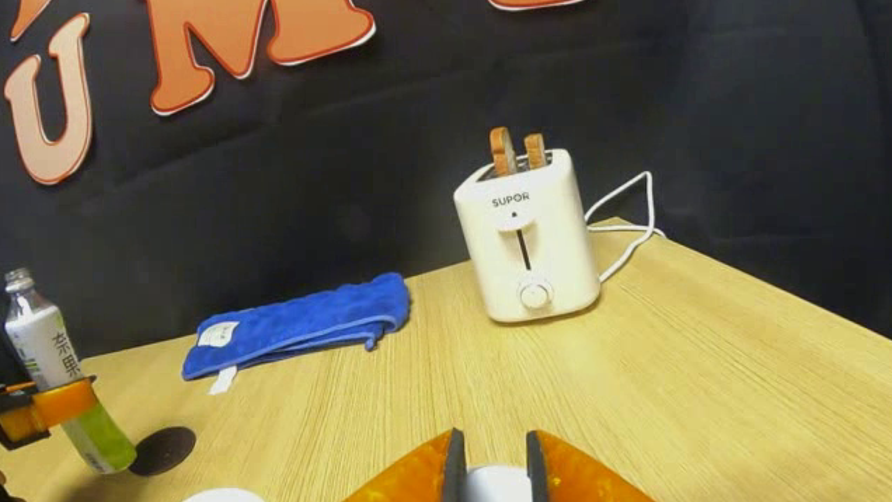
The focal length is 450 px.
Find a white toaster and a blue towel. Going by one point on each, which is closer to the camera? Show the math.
White toaster: pixel (519, 208), depth ≈ 41.6 cm
Blue towel: pixel (345, 316), depth ≈ 54.6 cm
Depths: 41.6 < 54.6
Closer: white toaster
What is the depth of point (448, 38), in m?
0.58
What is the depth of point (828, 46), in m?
0.43
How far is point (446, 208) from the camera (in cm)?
67.0
